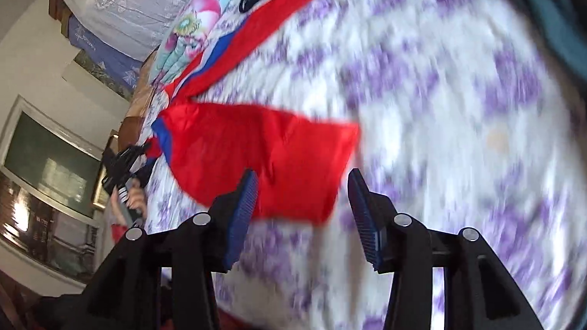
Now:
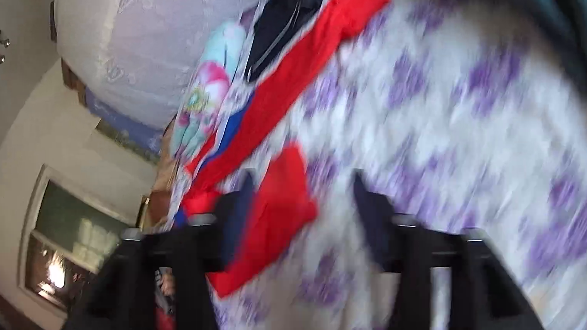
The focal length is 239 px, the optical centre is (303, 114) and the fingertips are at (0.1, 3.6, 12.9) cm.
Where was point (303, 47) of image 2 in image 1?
out of view
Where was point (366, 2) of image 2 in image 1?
out of view
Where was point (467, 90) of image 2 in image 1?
[435, 4]
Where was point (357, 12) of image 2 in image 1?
out of view
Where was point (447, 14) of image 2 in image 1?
out of view
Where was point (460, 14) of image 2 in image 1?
out of view
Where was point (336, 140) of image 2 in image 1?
[325, 38]
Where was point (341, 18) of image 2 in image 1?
out of view
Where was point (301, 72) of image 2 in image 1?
out of view
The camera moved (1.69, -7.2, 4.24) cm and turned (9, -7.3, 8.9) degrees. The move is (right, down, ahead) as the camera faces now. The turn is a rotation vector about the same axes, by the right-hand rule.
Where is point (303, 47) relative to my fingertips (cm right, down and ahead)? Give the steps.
Match in image 1: out of view, so can't triangulate
Depth ~ 35.5 cm
Right of the camera ~ -0.1 cm
Down from the camera ~ -10.3 cm
Offset = (right, down, depth) - fingertips = (-0.1, -10.3, 35.5) - (0.1, 3.6, 12.9) = (-0.2, -13.9, 22.6) cm
Is that point where the fingertips would close? no
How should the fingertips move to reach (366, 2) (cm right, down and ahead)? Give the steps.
Match in image 1: out of view, so can't triangulate
Depth ~ 25.7 cm
Right of the camera ~ 7.6 cm
Down from the camera ~ -13.4 cm
Offset = (right, down, depth) - fingertips = (7.6, -13.4, 25.7) - (0.1, 3.6, 12.9) = (7.5, -17.0, 12.8) cm
Is that point where the fingertips would close? no
